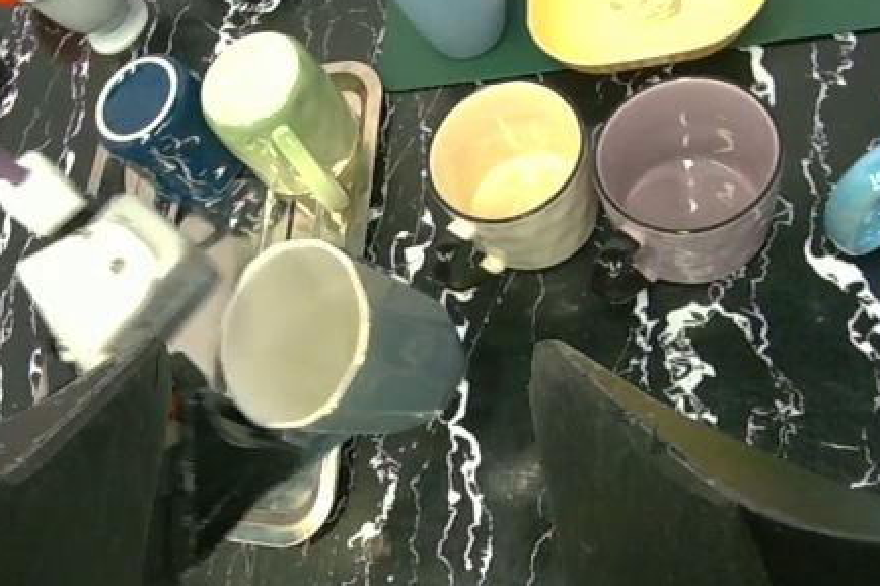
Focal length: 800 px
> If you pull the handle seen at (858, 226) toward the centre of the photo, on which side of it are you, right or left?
Left.
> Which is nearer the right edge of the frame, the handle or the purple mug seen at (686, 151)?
The handle.
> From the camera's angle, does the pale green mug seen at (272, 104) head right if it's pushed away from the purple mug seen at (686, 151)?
No.
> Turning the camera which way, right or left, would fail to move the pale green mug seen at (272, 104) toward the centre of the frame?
Right.
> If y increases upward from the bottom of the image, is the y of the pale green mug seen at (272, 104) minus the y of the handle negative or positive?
Positive.
